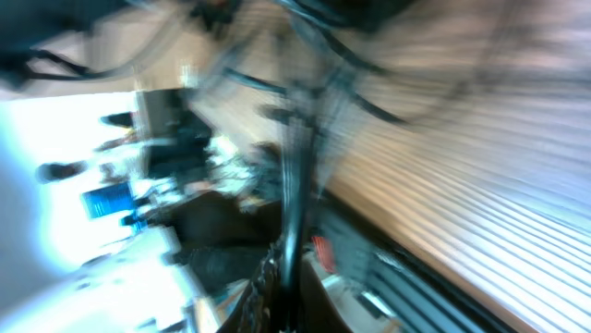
Is the distance from the camera to the surface at x=538, y=169 smaller than the distance from the camera to the surface at x=53, y=297?
yes

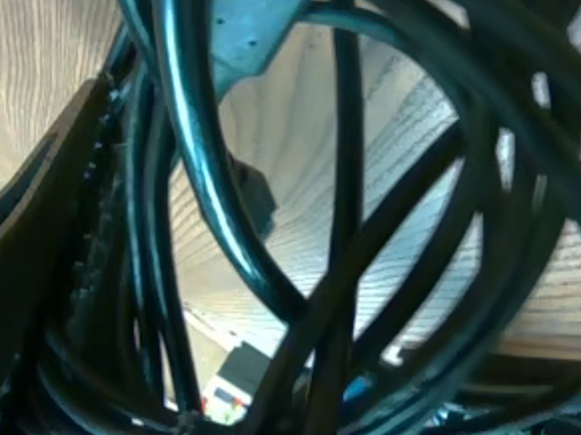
Is the distance from the camera to the surface at x=162, y=312 smaller than the distance from the camera to the surface at x=368, y=140?
yes

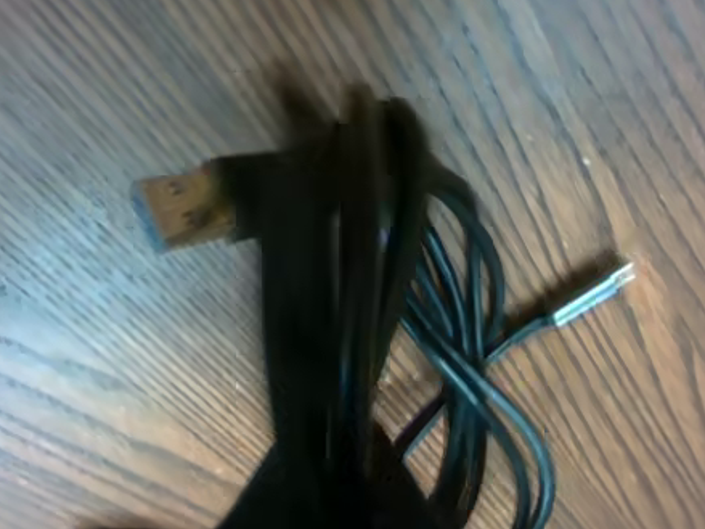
Is the distance from the camera to the surface at x=630, y=79 smaller than the distance from the camera to the surface at x=463, y=431?
yes

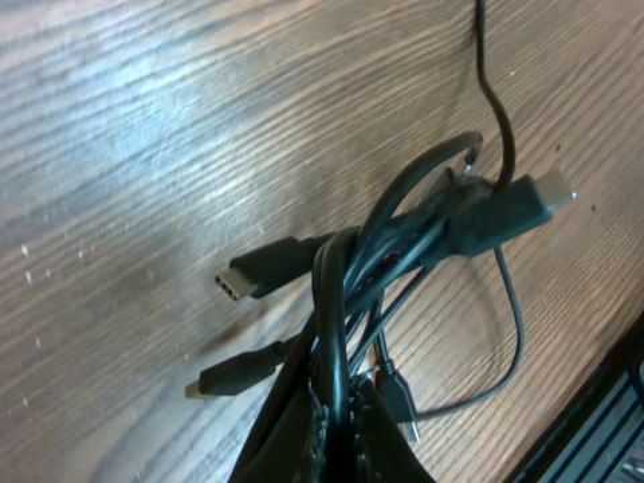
Is the distance from the camera to the surface at x=59, y=455 smaller than the distance from the camera to the surface at x=615, y=79?
yes

